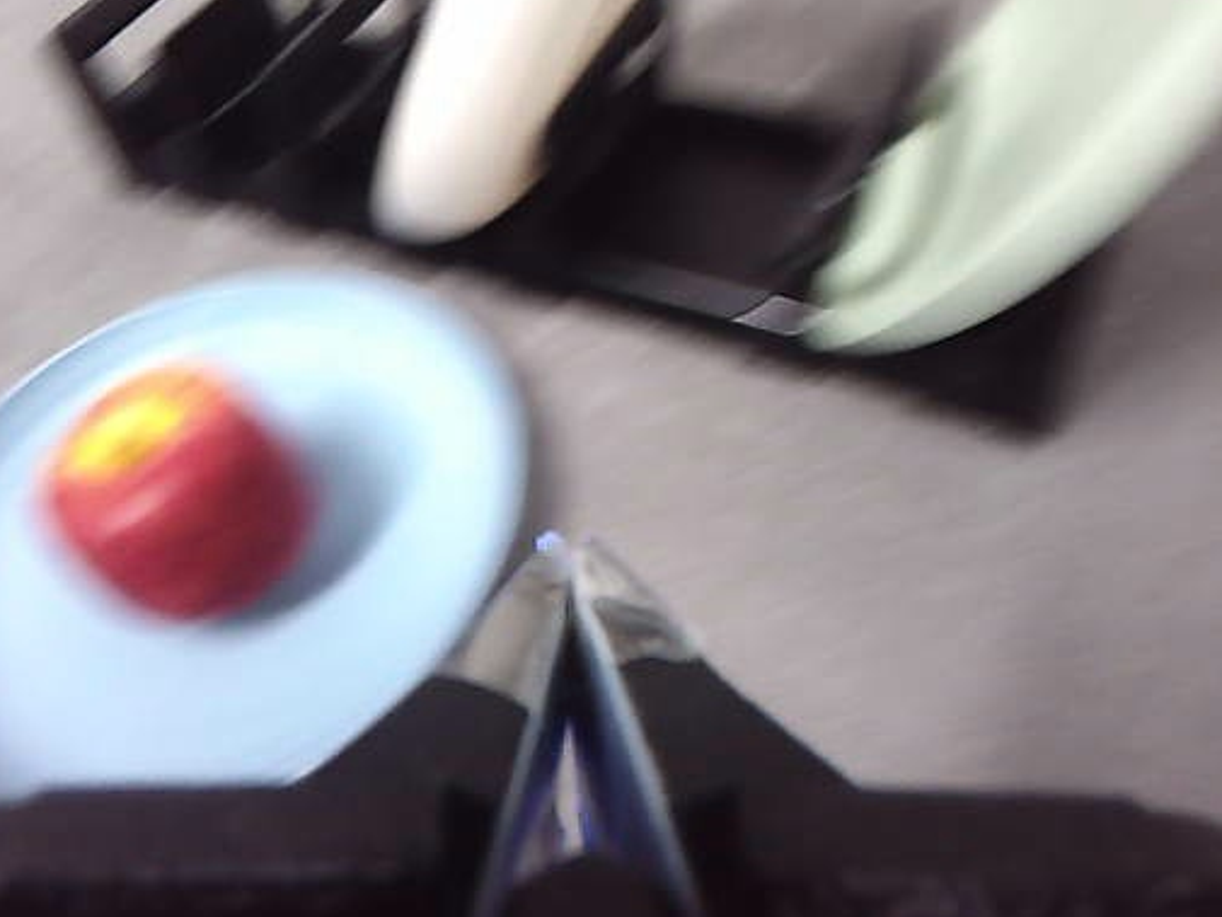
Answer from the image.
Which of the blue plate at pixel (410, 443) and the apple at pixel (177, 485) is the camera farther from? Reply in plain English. Between the blue plate at pixel (410, 443) and the apple at pixel (177, 485), the one lying at greater depth is the blue plate.
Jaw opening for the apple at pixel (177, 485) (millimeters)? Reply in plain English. Side to side, the width of the apple at pixel (177, 485) is about 72 mm.
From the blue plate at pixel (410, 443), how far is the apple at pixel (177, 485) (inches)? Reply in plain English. Measured in 3D, the distance from the blue plate at pixel (410, 443) to the apple at pixel (177, 485) is 3.7 in.
